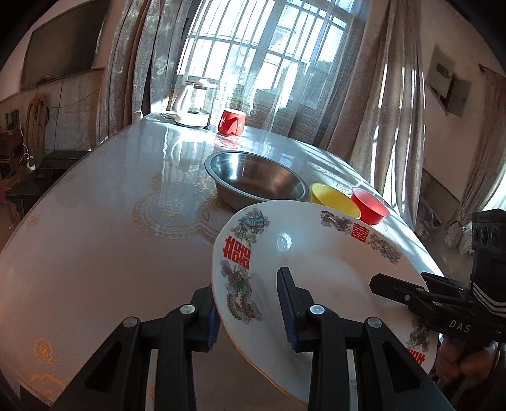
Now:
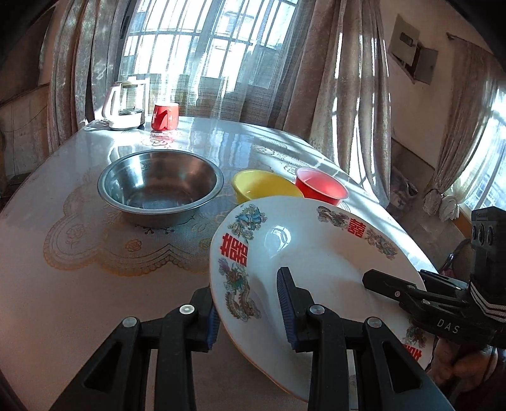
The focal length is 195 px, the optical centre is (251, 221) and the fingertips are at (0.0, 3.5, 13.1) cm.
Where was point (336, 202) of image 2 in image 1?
[380, 219]
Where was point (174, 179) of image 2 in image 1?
[262, 181]
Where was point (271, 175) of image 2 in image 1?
[333, 190]
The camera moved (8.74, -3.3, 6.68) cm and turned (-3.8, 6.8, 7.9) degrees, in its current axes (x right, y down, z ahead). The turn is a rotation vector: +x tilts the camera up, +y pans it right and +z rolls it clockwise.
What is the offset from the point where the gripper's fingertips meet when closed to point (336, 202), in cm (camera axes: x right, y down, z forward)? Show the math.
In image 1: (380, 219)
Lens distortion: too large to triangulate
Depth by eye ≈ 32.5 cm
Right of the camera ≈ 15.3 cm
Down from the camera ≈ -3.4 cm
From the fingertips = (right, down, depth) - fingertips = (15.3, -3.4, 32.5) - (0.0, 3.5, 13.1) = (15.3, -6.9, 19.4) cm
If I closed now, would that point be between the fingertips? no
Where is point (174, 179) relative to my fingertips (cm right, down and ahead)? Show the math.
In image 1: (262, 181)
Lens distortion: too large to triangulate
Depth by eye ≈ 29.3 cm
Right of the camera ≈ -12.6 cm
Down from the camera ≈ -6.8 cm
From the fingertips = (right, down, depth) - fingertips = (-12.6, -6.8, 29.3) - (0.0, 3.5, 13.1) = (-12.6, -10.3, 16.2) cm
If I closed now, would that point be between the fingertips? no
